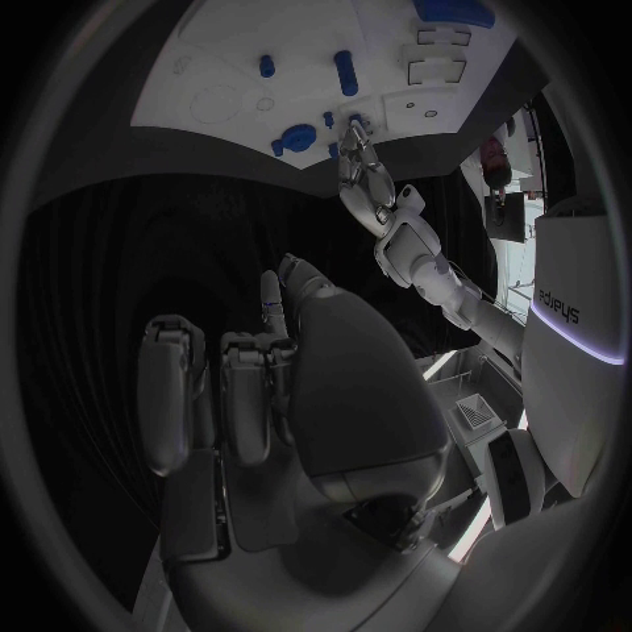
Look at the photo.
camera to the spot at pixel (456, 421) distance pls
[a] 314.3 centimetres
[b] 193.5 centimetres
b
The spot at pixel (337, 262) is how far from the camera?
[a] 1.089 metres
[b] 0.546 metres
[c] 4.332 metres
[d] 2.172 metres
a
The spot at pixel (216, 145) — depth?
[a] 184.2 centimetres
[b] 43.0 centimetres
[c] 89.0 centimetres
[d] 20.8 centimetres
d
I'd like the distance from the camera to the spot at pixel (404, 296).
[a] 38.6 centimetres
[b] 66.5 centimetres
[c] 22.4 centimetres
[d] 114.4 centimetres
d
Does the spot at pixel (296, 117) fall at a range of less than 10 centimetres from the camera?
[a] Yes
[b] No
b
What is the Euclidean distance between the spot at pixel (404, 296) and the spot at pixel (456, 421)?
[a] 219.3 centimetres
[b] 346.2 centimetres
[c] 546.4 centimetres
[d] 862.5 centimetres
a
